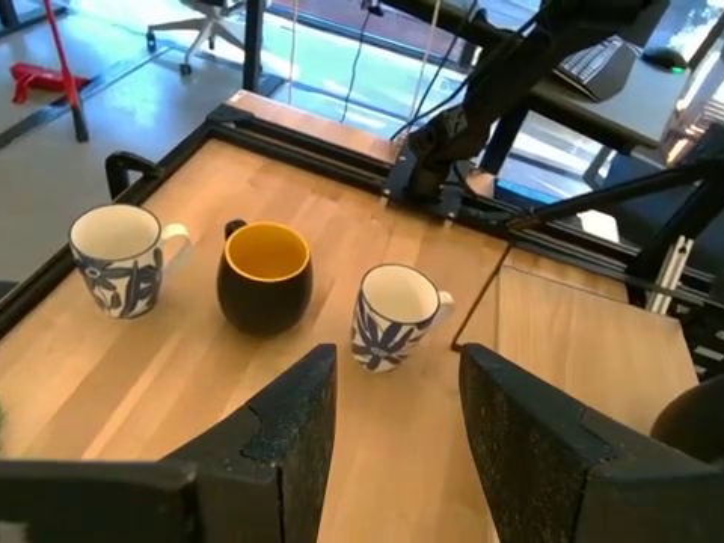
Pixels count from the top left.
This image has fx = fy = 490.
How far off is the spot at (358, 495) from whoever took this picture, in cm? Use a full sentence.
The range from the camera to the spot at (358, 495) is 47.0 cm.

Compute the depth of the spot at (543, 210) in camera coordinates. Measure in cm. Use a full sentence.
The spot at (543, 210) is at a depth of 75.2 cm.

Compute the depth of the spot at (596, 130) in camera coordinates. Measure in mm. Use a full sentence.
The spot at (596, 130) is at a depth of 1088 mm.

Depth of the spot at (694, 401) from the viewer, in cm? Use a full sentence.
From where the picture was taken, the spot at (694, 401) is about 34.9 cm away.

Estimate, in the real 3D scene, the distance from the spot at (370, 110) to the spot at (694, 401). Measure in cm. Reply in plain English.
Straight-line distance, the spot at (370, 110) to the spot at (694, 401): 268.2 cm.

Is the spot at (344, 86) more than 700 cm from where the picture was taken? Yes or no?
no

